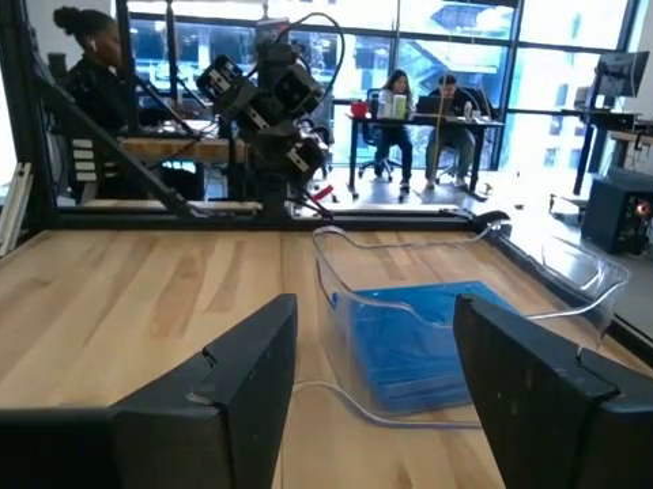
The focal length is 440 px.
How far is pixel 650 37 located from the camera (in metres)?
3.794

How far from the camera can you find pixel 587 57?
14.015ft

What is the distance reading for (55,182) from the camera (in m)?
0.716

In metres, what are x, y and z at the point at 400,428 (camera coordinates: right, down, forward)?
(0.057, 0.140, 0.335)

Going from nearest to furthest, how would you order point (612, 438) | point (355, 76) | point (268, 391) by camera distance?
point (612, 438), point (268, 391), point (355, 76)

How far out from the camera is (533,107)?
4.380m

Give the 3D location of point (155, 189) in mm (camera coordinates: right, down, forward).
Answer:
(-276, -89, 730)

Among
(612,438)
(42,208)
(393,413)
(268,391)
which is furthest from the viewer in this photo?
(42,208)

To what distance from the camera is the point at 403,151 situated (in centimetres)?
417.4

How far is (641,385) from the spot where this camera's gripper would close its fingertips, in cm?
5.6

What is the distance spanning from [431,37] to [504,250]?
4.100 metres

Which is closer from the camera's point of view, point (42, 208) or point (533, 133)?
point (42, 208)

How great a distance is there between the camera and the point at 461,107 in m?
4.201

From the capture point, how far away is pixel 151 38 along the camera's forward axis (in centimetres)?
356.2

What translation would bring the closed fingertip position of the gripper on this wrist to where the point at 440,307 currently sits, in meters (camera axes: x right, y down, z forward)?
(0.098, 0.044, 0.328)

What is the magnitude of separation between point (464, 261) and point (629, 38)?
485.9 cm

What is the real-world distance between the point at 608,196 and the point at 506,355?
12.557ft

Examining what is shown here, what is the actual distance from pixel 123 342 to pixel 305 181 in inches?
11.65

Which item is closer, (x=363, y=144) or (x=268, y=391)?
(x=268, y=391)

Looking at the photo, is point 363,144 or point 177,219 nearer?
point 177,219

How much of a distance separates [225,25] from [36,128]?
362.7 centimetres

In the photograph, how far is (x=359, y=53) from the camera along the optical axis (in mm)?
4165

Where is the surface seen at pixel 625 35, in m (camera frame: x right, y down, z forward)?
(2.922, -2.045, 4.183)

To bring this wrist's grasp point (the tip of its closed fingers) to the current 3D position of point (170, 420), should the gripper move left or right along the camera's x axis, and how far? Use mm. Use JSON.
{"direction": "left", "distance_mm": 31}

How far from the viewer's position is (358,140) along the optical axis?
4179 mm

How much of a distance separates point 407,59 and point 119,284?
425.5 centimetres

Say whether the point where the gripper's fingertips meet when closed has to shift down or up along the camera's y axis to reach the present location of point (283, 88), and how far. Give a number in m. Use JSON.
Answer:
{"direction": "up", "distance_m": 0.226}
